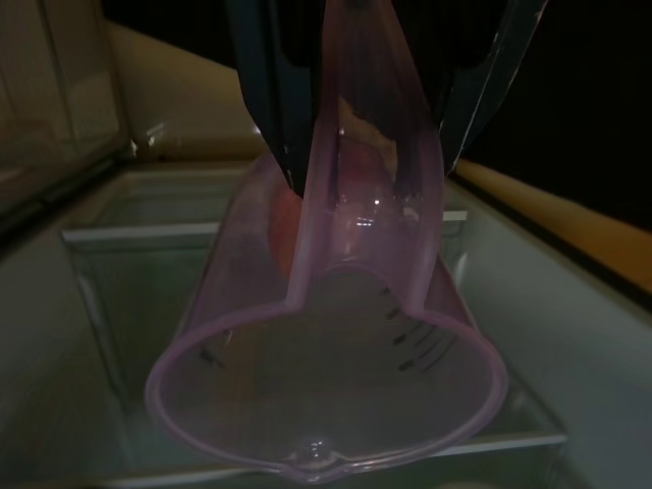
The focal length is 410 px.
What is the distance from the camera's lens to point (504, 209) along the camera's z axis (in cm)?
44.7

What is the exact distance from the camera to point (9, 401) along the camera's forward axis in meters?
0.315

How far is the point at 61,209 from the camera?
423 mm

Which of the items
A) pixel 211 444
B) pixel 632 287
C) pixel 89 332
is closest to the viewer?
pixel 211 444

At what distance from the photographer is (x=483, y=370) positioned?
10.0 cm

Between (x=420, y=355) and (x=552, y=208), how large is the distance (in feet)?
2.659

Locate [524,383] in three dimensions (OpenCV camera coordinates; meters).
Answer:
(0.186, 0.123, 0.372)

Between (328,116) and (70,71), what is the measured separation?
531 mm

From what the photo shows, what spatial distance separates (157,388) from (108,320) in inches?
16.64

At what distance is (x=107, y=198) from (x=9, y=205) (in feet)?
0.587

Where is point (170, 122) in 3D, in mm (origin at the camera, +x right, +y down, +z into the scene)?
(-252, -210, 645)

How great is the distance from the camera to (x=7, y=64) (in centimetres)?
34.7

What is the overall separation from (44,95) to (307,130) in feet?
1.495

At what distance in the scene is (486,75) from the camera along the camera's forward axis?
0.064 meters

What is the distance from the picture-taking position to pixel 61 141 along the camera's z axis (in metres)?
0.425

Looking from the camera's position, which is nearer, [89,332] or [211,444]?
[211,444]

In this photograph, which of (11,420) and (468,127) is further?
(11,420)

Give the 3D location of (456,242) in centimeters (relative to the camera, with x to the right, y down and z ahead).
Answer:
(15.7, -1.1, 48.1)

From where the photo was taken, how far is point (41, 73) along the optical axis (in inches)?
15.63

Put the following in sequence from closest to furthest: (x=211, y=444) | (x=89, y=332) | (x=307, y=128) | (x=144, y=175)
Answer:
1. (x=307, y=128)
2. (x=211, y=444)
3. (x=89, y=332)
4. (x=144, y=175)

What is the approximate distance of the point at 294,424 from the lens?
0.133 meters

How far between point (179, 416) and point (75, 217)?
0.414 metres

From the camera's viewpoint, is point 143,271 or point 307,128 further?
point 143,271
